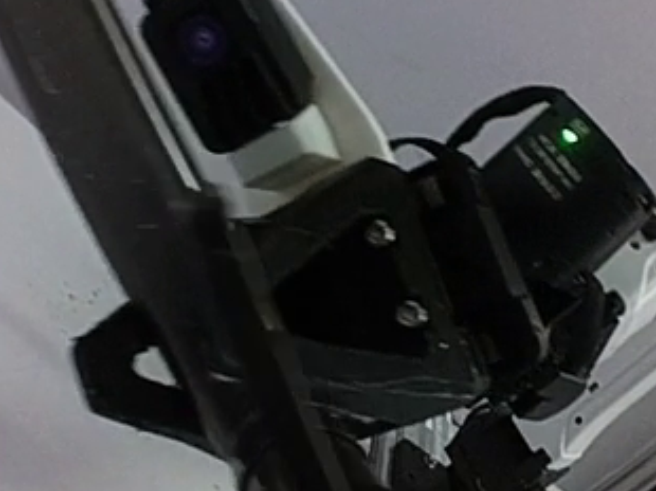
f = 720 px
Measure how far the surface at (219, 151) and the surface at (324, 134) are from each other. Tell me briefly.
Answer: Roughly 3.2cm.
How far into the scene is the surface at (219, 151), counting from the camera? Tell me briefly.
Answer: Depth: 20.4cm.
What distance is the surface at (616, 443) from the camera at? Tell me briefly.
Answer: I'd say 75.3cm.
From this vantage point, how far off is the surface at (119, 434)? Tell me briefly.
Answer: Close to 47.4cm.
Camera-to-surface at (189, 11) range? Tell me briefly.
Answer: Its depth is about 19.3cm.
depth of the surface at (324, 134)
Tell me briefly.
Answer: 21.1cm.
